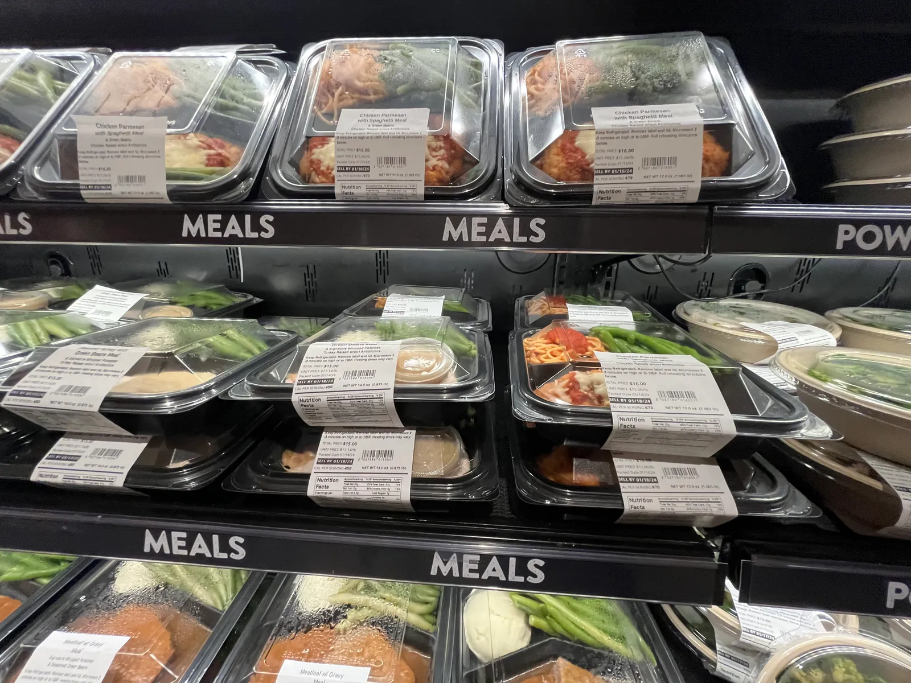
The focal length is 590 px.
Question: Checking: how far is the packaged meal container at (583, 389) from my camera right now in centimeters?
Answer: 42.7 centimetres

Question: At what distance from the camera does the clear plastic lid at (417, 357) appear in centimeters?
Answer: 45.5 centimetres

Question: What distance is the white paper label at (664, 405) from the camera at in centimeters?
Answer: 38.6 centimetres

